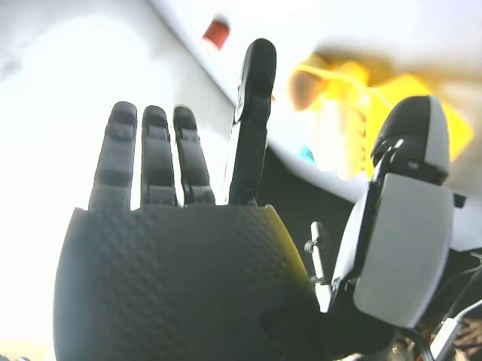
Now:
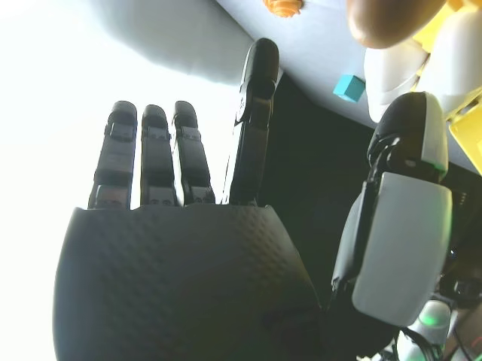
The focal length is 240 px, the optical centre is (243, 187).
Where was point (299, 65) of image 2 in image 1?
[276, 138]
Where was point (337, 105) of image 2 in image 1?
[304, 172]
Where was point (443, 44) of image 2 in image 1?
[327, 114]
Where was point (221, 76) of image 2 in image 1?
[222, 136]
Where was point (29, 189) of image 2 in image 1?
[82, 177]
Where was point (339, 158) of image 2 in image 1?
[305, 213]
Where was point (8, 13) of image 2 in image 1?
[115, 75]
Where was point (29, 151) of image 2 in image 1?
[93, 152]
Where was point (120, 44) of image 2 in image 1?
[166, 103]
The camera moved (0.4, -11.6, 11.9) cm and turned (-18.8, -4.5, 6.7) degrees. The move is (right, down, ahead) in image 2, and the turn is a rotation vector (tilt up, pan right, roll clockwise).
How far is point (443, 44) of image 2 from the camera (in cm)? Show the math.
Match in image 1: (327, 114)
Lens distortion: too large to triangulate
Depth by eye ≈ 11.9 cm
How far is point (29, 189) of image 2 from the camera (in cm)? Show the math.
Match in image 1: (82, 177)
Lens distortion: too large to triangulate
Depth by eye ≈ 26.5 cm
